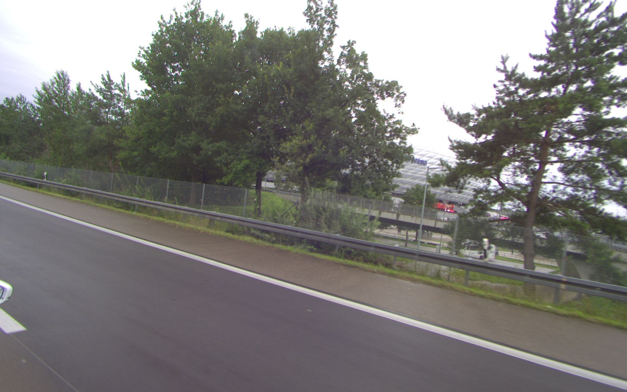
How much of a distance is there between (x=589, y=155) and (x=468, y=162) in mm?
4120

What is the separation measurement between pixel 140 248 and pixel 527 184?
43.2 ft

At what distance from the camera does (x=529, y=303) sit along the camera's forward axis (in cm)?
737

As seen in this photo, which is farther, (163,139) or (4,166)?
(4,166)

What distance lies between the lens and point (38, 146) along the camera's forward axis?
4325cm

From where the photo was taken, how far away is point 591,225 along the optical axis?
11.9m

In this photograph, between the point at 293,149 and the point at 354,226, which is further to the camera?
the point at 293,149

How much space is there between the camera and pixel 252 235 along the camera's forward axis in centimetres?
1283

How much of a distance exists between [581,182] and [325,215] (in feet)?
30.3

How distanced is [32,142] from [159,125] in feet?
122

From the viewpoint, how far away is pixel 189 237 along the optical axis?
1077cm

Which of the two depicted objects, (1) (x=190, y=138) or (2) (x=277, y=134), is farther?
(1) (x=190, y=138)

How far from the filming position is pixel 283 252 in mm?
10297

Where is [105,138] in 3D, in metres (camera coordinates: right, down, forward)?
(-18.87, -5.76, 28.98)

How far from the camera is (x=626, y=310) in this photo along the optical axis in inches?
295

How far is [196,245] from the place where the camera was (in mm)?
9403

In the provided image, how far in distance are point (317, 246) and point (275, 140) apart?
21.3ft

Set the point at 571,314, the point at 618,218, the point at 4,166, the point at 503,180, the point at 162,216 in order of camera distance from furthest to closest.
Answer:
the point at 4,166
the point at 162,216
the point at 503,180
the point at 618,218
the point at 571,314

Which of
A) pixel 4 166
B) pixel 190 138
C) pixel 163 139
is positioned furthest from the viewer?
pixel 4 166

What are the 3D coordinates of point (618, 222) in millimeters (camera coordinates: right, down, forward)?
(9893, 547, 10519)

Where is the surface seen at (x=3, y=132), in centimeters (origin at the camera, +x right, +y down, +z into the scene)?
(-4975, -1114, 5139)

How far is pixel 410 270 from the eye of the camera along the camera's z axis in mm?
9919

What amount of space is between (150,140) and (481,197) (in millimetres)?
19407
